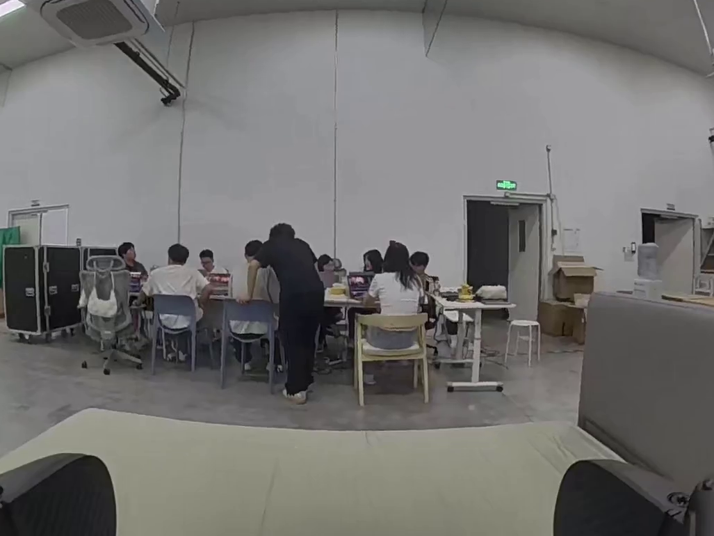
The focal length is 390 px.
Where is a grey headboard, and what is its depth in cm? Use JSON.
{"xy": [674, 386], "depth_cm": 78.2}
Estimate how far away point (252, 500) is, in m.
0.894
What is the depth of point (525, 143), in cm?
599.2
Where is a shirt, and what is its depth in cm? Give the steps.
Pixel: (290, 259)
Endpoints: (280, 238), (295, 298)
Apparent span = sqrt((295 - 280)^2 + (298 - 238)^2) = 62 px
Real span ≈ 49.4 cm
Depth = focal length * real span / apparent span = 390 * 49.4 / 62 = 310.7 cm
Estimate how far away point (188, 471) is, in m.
1.013
